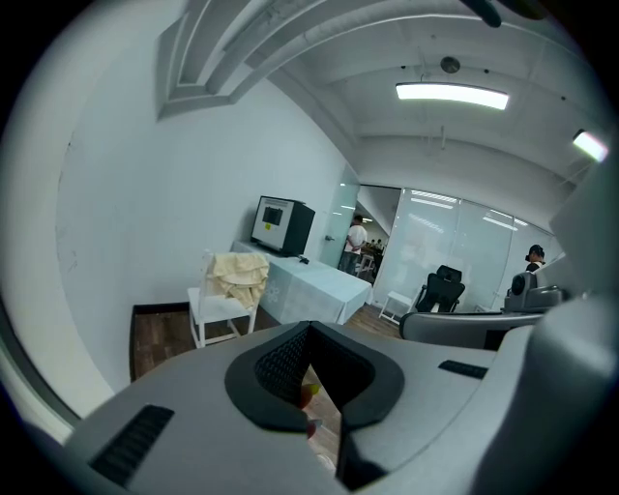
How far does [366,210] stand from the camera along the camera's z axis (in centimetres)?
365.7

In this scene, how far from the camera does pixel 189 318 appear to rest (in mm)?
1053

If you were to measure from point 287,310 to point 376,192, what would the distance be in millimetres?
3792

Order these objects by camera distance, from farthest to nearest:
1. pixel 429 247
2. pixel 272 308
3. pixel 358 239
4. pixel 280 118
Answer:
pixel 358 239, pixel 429 247, pixel 280 118, pixel 272 308

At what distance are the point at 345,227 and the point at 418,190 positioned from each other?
1621mm

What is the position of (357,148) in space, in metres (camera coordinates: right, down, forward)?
(1.116, -2.293, 2.875)

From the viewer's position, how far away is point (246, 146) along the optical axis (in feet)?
3.830

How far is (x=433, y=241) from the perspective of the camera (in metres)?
2.125

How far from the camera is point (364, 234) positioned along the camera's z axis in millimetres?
3341

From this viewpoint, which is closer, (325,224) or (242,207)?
(242,207)

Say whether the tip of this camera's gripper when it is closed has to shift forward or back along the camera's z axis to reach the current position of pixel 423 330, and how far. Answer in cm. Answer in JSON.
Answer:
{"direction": "back", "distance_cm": 2.5}

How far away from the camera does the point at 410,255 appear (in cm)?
236.7

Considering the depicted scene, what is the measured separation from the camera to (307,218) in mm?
1362

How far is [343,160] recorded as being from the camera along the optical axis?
2.389 metres

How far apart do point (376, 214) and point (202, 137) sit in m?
4.233

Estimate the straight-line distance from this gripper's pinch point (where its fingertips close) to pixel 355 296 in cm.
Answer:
78.3

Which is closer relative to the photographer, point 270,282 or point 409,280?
point 270,282

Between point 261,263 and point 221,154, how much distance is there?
42.60 inches

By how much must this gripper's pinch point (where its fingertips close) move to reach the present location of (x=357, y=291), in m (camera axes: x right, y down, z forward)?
(0.306, 0.226, 0.783)

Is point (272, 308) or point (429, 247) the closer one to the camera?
point (272, 308)

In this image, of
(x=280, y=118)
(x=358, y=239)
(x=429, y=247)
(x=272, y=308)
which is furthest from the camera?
(x=358, y=239)

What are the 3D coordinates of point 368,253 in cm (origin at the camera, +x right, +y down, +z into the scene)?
(185.7, 17.4, 430.1)

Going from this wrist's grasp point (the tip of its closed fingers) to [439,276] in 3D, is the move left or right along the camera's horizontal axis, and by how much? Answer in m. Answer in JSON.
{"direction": "right", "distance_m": 1.747}

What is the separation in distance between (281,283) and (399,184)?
2.886 meters

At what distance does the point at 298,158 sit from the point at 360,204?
2330 millimetres

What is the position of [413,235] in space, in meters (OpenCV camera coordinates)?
(1.928, -0.235, 2.347)

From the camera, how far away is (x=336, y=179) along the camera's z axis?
2.348 m
